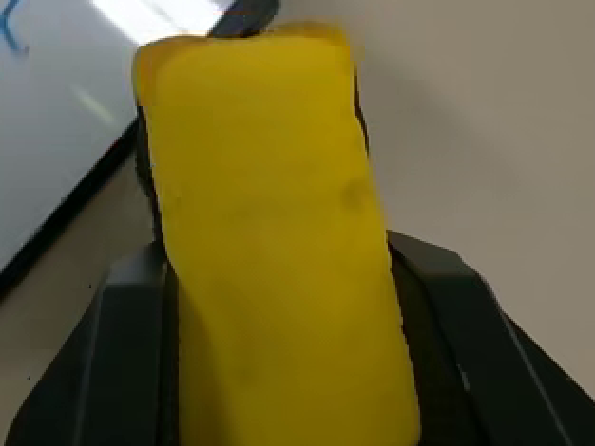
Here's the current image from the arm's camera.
(1) Along the viewing direction, how far away is the drawing at (x=4, y=25), in inches? Round it.
Solution: 8
(2) Between the point at (x=320, y=169) and the point at (x=531, y=431), what's closest to the camera?
Solution: point at (x=531, y=431)
(3) For this image, determine the depth of the point at (x=479, y=414). Give it in inches. Round it.
Solution: 3
(4) the camera and the point at (x=287, y=363) less than 6 inches apart? Write 1 for yes and 0 for no.
Solution: 1
